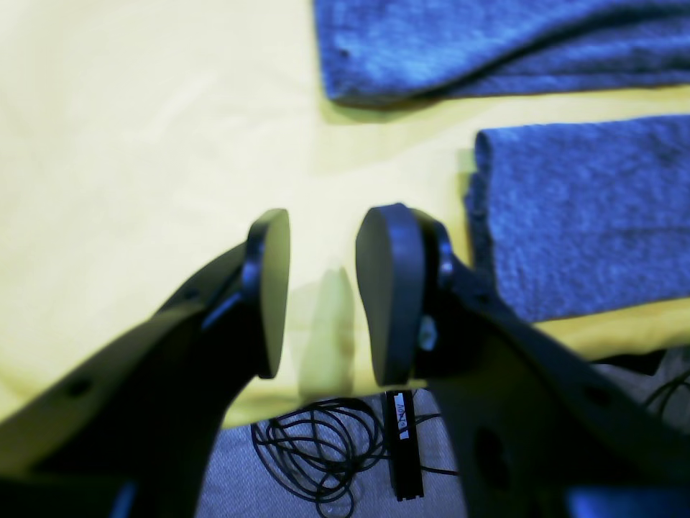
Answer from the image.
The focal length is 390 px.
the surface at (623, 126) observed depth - 6.2 inches
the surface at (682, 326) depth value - 6.7 inches
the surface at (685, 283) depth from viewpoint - 6.4 inches
